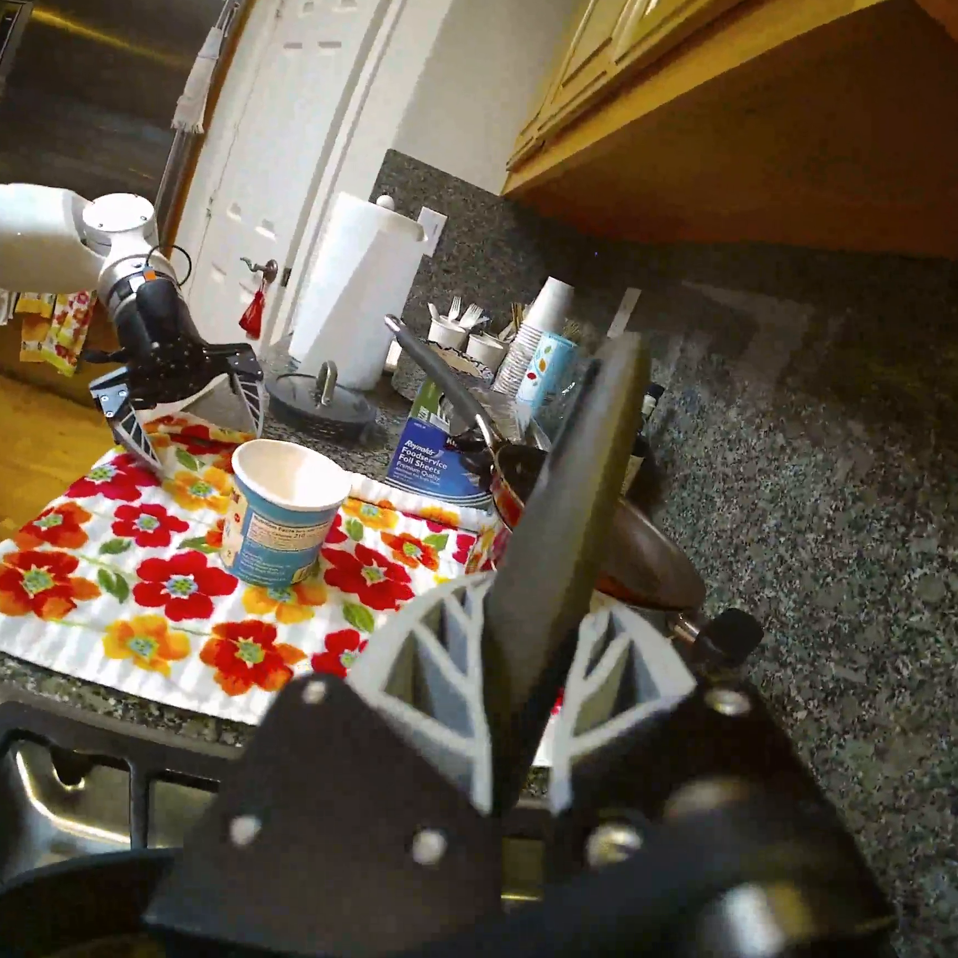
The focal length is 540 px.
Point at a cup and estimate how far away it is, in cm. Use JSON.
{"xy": [260, 524], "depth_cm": 36.3}
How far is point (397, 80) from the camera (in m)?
1.332
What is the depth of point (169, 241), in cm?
195.4
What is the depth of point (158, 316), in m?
0.433
